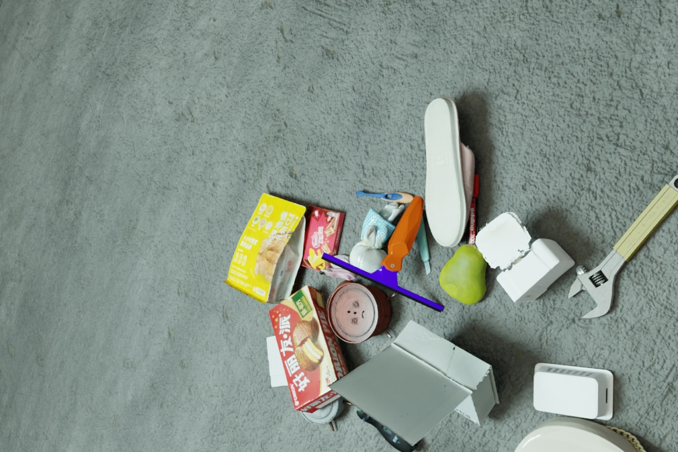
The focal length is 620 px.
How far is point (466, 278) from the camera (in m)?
1.089
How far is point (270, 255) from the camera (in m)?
1.325
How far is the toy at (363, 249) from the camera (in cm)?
122.7
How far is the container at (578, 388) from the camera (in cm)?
101.3
